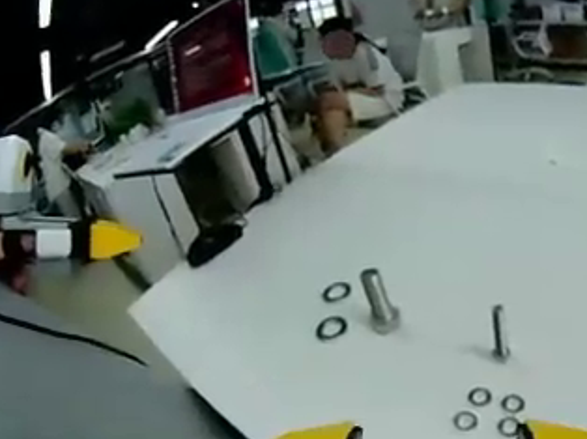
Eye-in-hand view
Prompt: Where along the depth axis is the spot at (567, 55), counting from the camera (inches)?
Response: 150.0

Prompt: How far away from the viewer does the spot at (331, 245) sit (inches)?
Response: 22.4

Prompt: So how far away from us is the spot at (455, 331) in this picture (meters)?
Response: 0.340

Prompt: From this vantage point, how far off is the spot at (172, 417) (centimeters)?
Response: 39.3

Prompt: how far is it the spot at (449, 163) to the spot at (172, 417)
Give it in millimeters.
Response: 601

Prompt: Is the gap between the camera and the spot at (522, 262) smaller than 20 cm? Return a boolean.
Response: false

